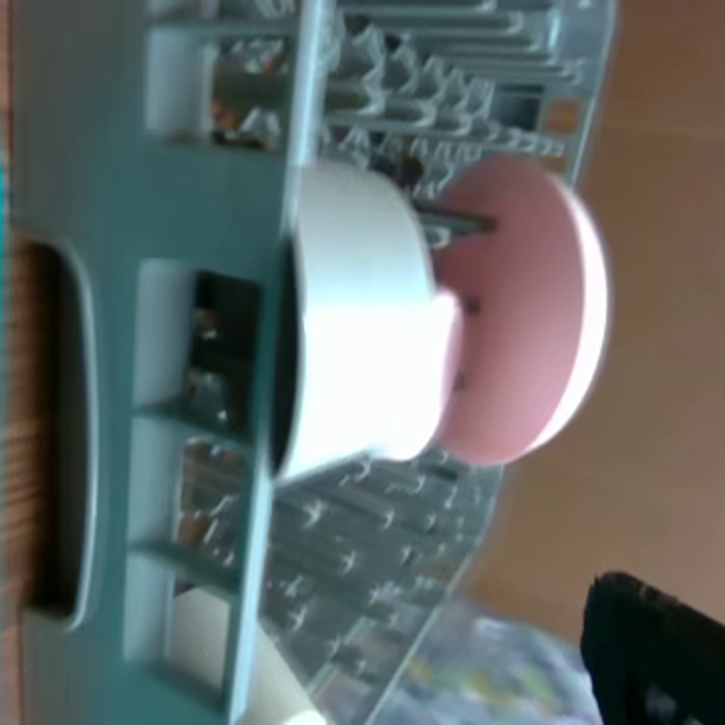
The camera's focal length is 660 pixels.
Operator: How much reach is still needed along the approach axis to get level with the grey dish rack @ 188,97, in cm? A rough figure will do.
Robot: 12 cm.
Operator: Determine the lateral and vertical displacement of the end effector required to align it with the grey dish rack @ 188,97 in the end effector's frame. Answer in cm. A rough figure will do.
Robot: Left 2 cm and up 6 cm.
